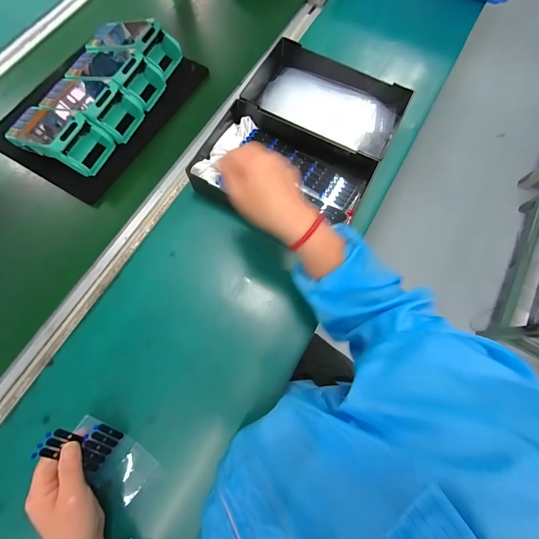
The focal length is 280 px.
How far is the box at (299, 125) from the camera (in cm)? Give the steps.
Endpoints: (304, 48), (226, 207)
True size ≈ 30.5 cm
Apparent size = √((304 − 226)² + (207 − 48)²) = 177 px
Distance = focal length × true size ÷ apparent size = 280 × 30.5 ÷ 177 = 48.2 cm
